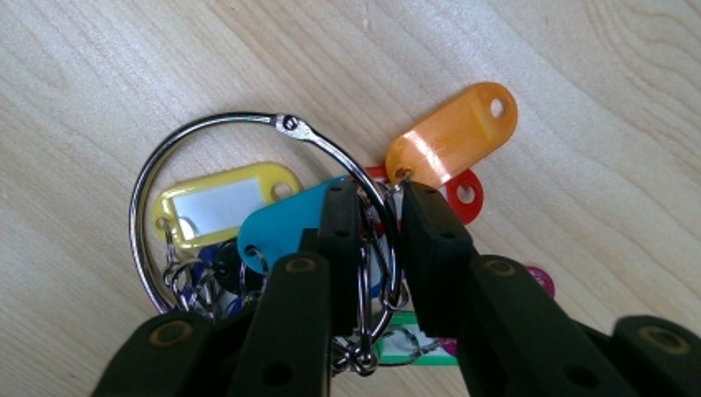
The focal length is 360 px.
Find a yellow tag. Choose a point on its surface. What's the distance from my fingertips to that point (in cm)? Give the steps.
Where the fingertips would meet: at (378, 225), depth ~ 11.2 cm
Yellow tag: at (205, 207), depth ~ 10.9 cm
Forward = object depth - fingertip depth = 10.9 - 11.2 = -0.3 cm
Right of the fingertips ~ -5.3 cm
Down from the fingertips ~ -0.6 cm
Straight-line distance = sqrt(forward**2 + right**2 + down**2) = sqrt((-0.3)**2 + (-5.3)**2 + (-0.6)**2) = 5.3 cm
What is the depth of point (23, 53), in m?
0.103
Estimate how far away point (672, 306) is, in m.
0.147
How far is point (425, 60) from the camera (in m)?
0.112
